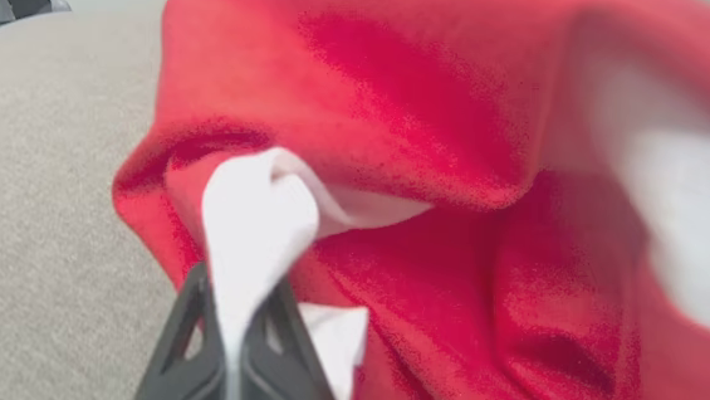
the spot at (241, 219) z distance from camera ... 3.5 inches.
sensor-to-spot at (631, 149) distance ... 3.5 inches.
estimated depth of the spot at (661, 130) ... 3.4 inches.
